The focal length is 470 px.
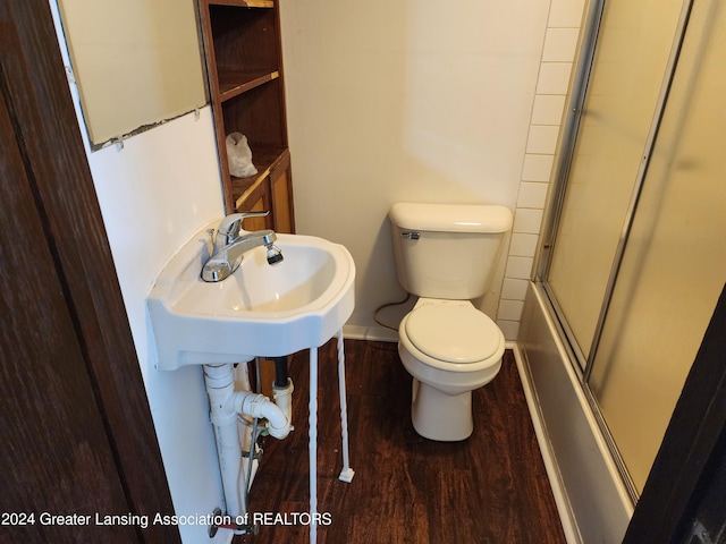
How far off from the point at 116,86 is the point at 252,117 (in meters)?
1.09

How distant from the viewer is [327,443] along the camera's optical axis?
5.66 ft

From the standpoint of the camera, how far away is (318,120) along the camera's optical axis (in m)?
1.90

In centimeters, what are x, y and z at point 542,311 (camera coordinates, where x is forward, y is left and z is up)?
(190, -73, -16)

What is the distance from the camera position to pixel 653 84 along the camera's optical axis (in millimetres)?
1283

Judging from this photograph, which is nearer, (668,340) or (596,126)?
(668,340)

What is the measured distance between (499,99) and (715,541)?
1623 millimetres

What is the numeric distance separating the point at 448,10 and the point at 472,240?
834 mm

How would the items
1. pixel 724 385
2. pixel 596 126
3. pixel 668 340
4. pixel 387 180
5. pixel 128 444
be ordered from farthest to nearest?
pixel 387 180 → pixel 596 126 → pixel 668 340 → pixel 128 444 → pixel 724 385

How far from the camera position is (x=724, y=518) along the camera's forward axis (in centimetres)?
45

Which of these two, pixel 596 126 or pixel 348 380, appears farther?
pixel 348 380

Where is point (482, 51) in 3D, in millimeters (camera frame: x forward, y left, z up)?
(1724, -438, 807)

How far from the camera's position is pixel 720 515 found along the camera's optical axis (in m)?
0.46

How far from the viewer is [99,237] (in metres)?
0.67

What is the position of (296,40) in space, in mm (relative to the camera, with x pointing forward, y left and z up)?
(1776, 250, 875)

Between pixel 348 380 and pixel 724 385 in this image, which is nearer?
pixel 724 385

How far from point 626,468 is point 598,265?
2.10 ft

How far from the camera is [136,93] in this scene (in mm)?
846

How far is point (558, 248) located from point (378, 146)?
85 centimetres

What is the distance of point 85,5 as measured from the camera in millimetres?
695

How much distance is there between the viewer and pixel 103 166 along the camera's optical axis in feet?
2.41

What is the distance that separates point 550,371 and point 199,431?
1.25 meters

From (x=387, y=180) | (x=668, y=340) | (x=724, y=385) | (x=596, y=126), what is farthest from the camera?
(x=387, y=180)
